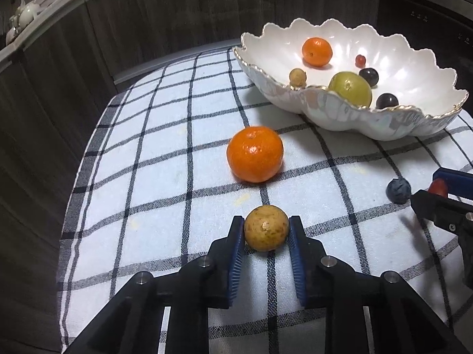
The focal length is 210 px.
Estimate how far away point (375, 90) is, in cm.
24.2
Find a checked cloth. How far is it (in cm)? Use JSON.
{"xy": [157, 191], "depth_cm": 16.5}
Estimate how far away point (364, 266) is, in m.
0.12
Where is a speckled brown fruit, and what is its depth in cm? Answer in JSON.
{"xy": [267, 224], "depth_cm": 10.7}
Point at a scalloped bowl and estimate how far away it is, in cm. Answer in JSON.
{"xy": [429, 99], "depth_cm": 20.4}
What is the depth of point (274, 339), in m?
0.09
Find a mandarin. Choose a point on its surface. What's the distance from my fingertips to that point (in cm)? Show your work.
Where the fingertips would meet: at (265, 223), depth ~ 13.1 cm
Mandarin: at (256, 150), depth ~ 14.9 cm
Ahead = object depth - fingertip depth = 14.9 - 13.1 = 1.8 cm
Right of the fingertips ~ -0.7 cm
Down from the fingertips ~ -4.8 cm
Straight-line distance = sqrt(ahead**2 + right**2 + down**2) = sqrt(1.8**2 + (-0.7)**2 + (-4.8)**2) = 5.2 cm
